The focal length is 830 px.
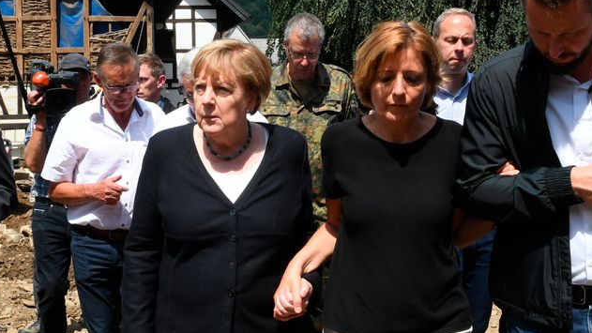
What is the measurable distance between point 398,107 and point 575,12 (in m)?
0.70

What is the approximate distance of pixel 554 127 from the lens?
8.66 feet

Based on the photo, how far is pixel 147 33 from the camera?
59.0ft

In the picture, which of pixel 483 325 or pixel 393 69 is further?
pixel 483 325

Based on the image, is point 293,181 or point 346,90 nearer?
point 293,181

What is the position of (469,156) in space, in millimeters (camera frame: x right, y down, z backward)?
(579, -34, -2779)

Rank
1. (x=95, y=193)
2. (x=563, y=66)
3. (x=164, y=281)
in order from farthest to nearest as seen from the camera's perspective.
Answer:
(x=95, y=193) > (x=164, y=281) > (x=563, y=66)

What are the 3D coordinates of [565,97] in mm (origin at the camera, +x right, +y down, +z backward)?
(851, -219, -2639)

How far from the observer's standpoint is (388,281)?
112 inches

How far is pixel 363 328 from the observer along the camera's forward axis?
2873 mm

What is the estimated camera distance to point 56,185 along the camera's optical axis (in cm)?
466

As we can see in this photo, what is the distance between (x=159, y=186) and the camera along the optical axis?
3021 millimetres

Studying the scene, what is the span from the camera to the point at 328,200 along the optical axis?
3101 mm

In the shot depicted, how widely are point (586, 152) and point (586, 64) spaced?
0.28m

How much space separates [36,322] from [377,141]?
192 inches

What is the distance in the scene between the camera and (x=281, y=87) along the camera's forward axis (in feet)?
16.7

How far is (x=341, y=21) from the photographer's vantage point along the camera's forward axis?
684 inches

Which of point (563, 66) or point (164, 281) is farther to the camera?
point (164, 281)

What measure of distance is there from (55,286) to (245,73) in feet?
9.78

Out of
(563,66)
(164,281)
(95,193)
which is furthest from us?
(95,193)

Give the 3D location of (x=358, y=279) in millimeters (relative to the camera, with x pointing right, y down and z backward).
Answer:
(220, 394, -2905)

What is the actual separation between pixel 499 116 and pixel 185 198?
1.12 meters

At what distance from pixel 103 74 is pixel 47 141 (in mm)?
815
